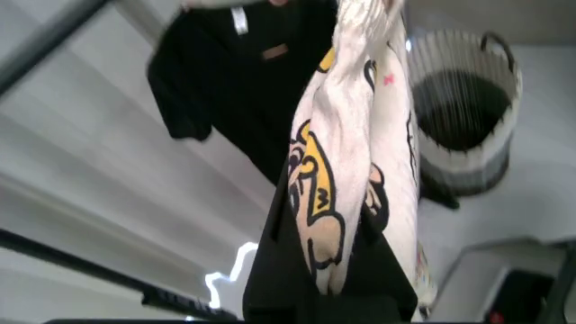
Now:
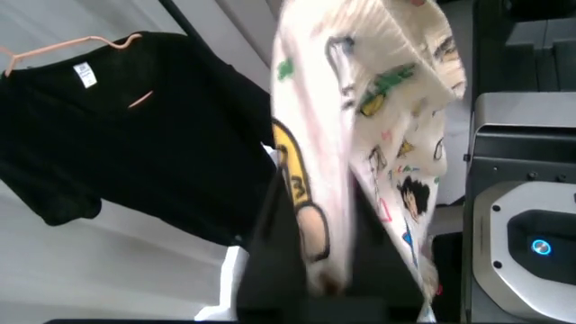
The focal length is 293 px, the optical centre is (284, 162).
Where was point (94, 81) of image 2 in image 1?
[245, 28]
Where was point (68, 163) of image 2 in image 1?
[202, 91]
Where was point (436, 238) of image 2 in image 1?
[514, 272]
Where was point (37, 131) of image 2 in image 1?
[189, 59]
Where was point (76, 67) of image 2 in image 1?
[233, 12]
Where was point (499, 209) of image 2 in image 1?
out of view
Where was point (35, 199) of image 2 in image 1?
[168, 114]
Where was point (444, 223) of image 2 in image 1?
[529, 259]
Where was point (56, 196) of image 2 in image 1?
[183, 116]
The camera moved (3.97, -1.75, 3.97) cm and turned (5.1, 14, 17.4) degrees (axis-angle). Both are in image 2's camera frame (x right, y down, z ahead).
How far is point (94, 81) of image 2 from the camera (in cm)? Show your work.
Same point in image 1: (245, 28)
Lens distortion: small
Without the rotation = (245, 28) rotated by (-5.1, -14, -17.4) degrees = (135, 78)
Disparity in x = 135 - 94 = 41 px
Pixels from centre = 135 - 284 = -149 px
Depth = (focal length · move right - pixels from centre · move ahead) / disparity = (293 · 3.97 - (-149) · 3.97) / 41 = (1163.21 - (-591.53)) / 41 = 1754.74 / 41 = 42.8 cm
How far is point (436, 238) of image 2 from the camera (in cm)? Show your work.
Same point in image 1: (514, 272)
Lens distortion: small
Without the rotation = (514, 272) rotated by (-5.1, -14, -17.4) degrees = (442, 228)
Disparity in y = 228 - 238 = -10 px
Pixels from centre = 228 - 162 = 66 px
Depth = (focal length · move down - pixels from centre · move ahead) / disparity = (293 · (-1.75) - 66 · 3.97) / (-10) = (-512.75 - 262.02) / (-10) = -774.77 / (-10) = 77.5 cm
